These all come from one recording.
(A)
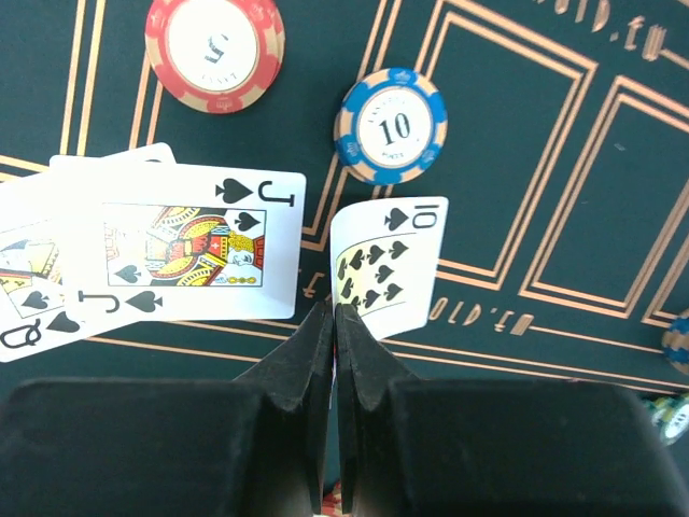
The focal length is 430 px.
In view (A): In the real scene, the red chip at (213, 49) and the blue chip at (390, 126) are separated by 6.3 cm, point to point.
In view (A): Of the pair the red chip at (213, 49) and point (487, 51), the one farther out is point (487, 51).
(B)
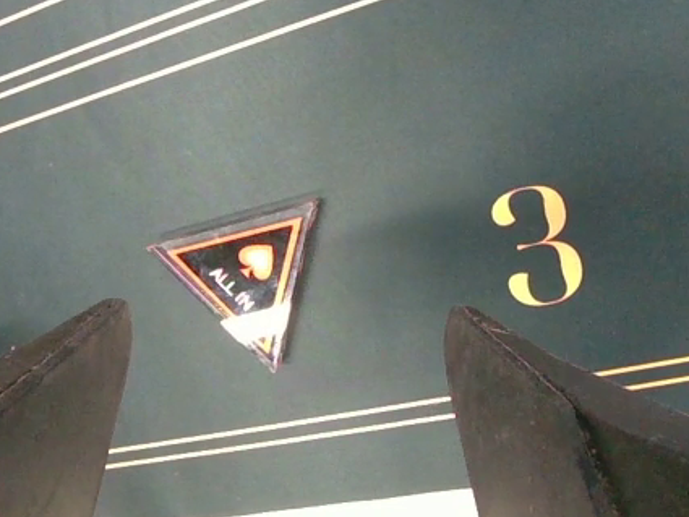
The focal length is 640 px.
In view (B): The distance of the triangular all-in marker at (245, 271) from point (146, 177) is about 5.5 cm.
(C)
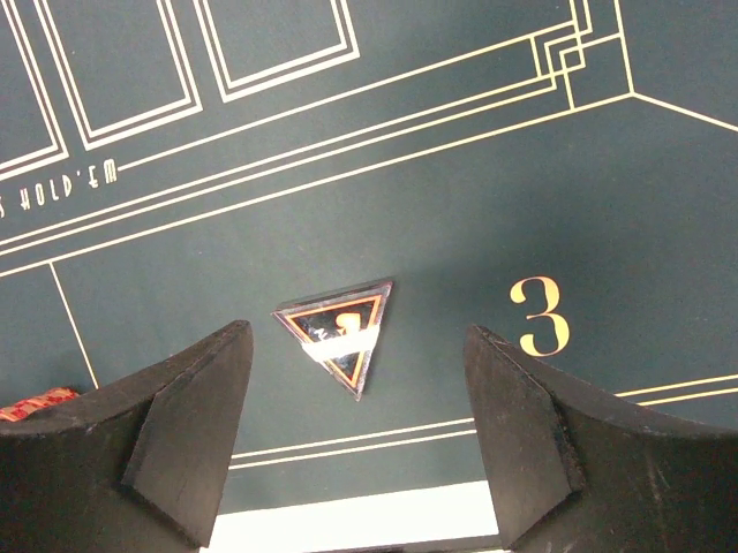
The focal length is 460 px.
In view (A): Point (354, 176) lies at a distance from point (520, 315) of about 11.8 cm.
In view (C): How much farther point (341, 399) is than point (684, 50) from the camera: 6.2 cm.
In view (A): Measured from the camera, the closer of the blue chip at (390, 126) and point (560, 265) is the blue chip at (390, 126).
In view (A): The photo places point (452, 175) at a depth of 18.0 cm.
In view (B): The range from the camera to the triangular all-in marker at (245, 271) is 24.5 cm.
